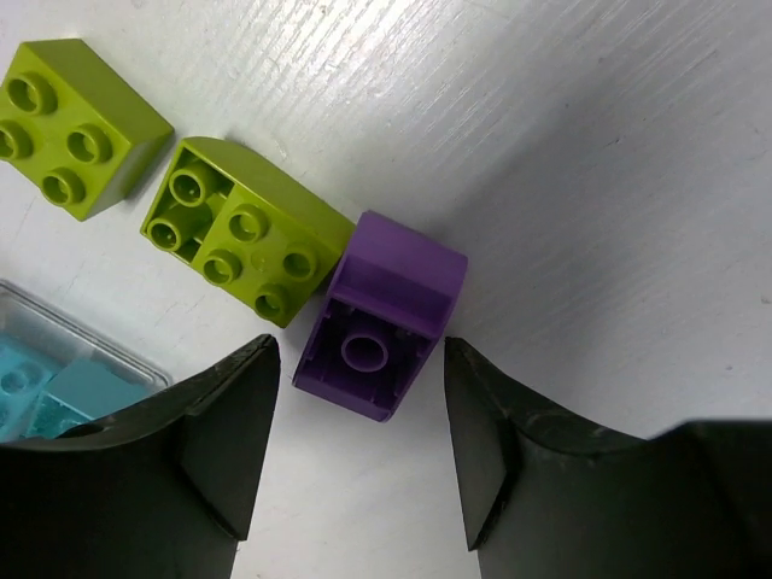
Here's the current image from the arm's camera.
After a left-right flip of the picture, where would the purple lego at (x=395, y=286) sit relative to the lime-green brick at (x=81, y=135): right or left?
left
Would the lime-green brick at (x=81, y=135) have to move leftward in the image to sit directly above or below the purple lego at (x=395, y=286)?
no
